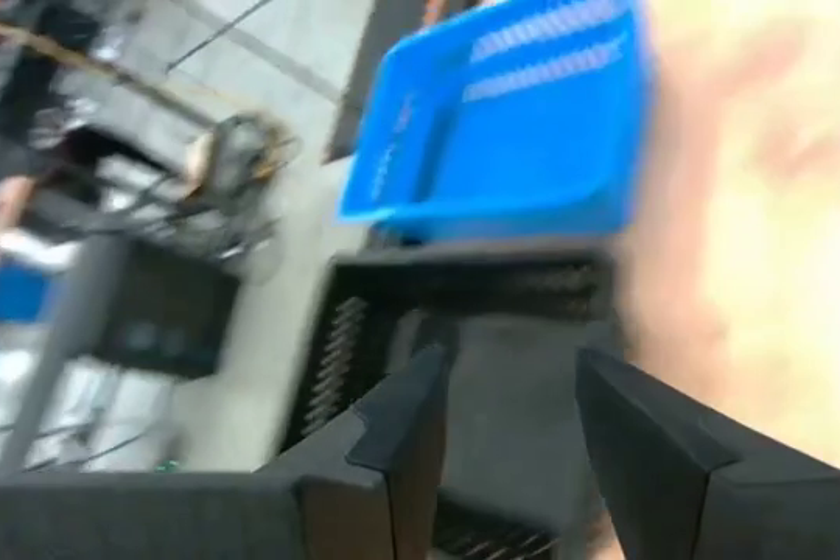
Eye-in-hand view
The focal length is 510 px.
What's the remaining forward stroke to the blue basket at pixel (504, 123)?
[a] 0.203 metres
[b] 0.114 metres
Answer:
[a]
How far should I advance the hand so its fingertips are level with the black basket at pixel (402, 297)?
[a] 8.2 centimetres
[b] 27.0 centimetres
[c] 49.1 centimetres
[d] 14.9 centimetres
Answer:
[d]
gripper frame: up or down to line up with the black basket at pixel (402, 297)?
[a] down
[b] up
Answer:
[a]
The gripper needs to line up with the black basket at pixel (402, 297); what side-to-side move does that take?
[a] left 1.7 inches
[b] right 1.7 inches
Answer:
[a]
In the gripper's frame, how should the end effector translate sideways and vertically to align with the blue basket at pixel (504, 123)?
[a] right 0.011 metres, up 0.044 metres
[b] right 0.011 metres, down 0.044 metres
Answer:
[a]
